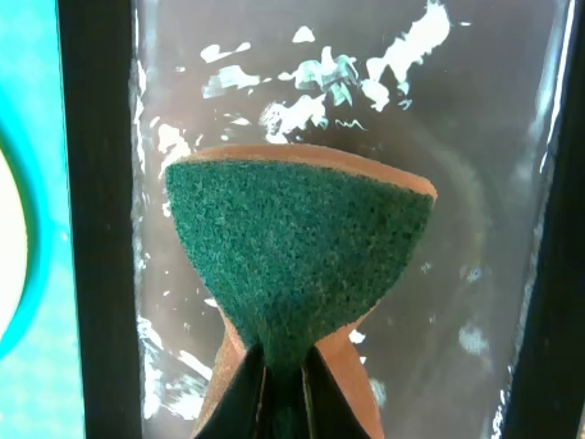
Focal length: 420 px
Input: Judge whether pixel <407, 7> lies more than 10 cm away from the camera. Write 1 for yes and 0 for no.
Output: 1
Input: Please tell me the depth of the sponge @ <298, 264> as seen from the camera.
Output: approximately 8.8 cm
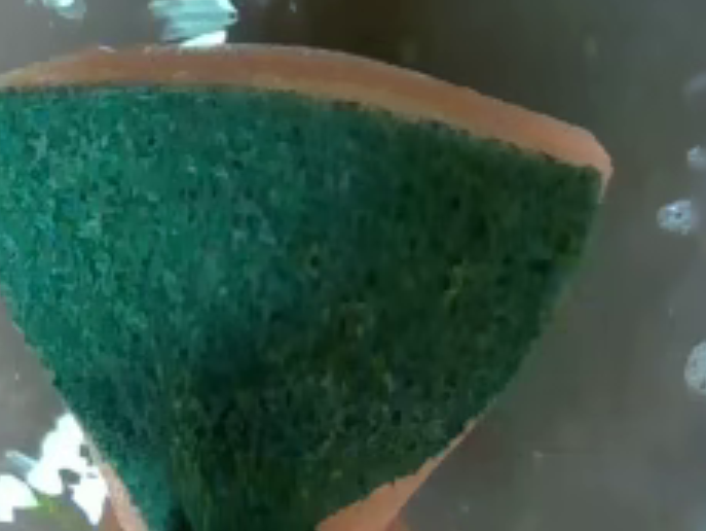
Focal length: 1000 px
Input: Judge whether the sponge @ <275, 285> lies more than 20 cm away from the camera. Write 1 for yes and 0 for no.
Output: 0
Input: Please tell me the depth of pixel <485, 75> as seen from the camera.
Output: approximately 16.4 cm
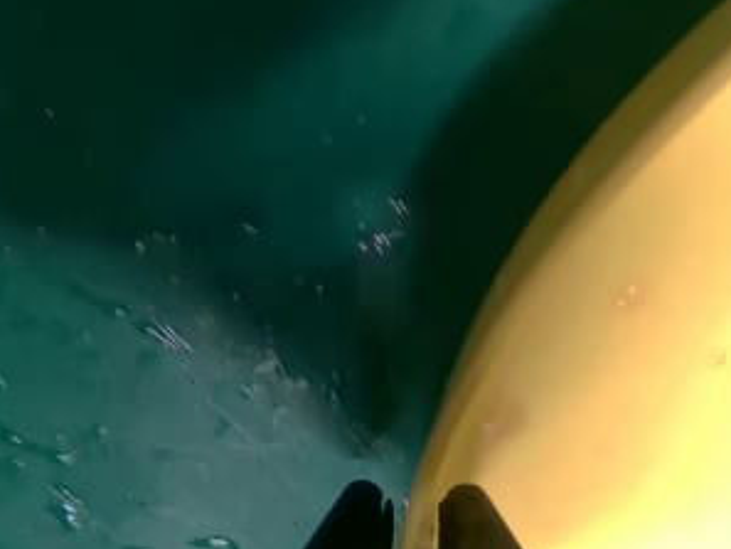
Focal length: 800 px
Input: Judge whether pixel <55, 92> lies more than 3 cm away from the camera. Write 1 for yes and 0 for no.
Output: 1
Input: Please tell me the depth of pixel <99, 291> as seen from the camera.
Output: approximately 8.8 cm
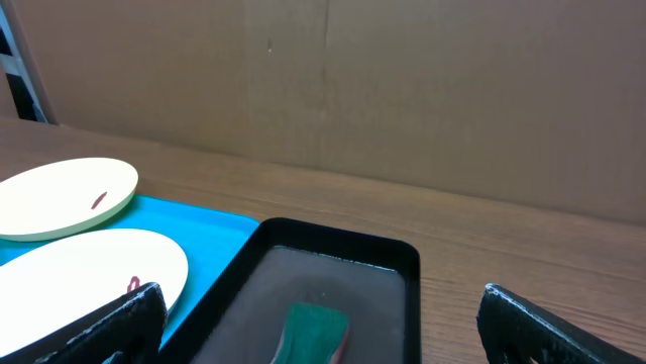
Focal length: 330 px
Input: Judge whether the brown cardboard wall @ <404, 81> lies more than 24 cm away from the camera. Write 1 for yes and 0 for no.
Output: 1
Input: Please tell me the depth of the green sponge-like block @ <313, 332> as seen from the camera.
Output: approximately 27.1 cm
